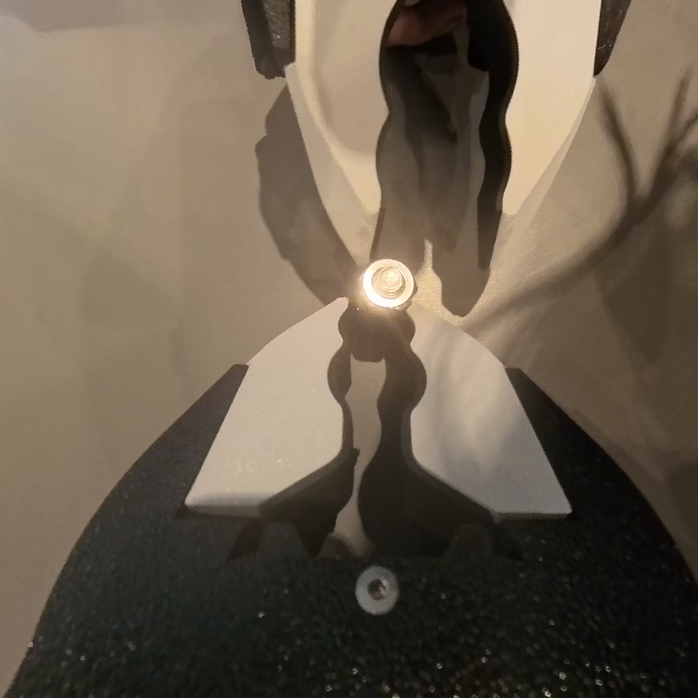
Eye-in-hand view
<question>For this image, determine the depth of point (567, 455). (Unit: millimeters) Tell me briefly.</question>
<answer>The distance from the camera to point (567, 455) is 71 millimeters.</answer>
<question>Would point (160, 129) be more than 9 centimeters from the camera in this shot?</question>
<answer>yes</answer>
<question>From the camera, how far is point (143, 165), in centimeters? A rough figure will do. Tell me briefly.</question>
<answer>Point (143, 165) is at a depth of 16 centimeters.</answer>
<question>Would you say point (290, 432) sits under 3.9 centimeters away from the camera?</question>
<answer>no</answer>
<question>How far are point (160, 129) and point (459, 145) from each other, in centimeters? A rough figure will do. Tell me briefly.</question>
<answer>Straight-line distance, point (160, 129) to point (459, 145): 13 centimeters.</answer>
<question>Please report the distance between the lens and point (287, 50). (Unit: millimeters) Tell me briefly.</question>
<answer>The depth of point (287, 50) is 87 millimeters.</answer>
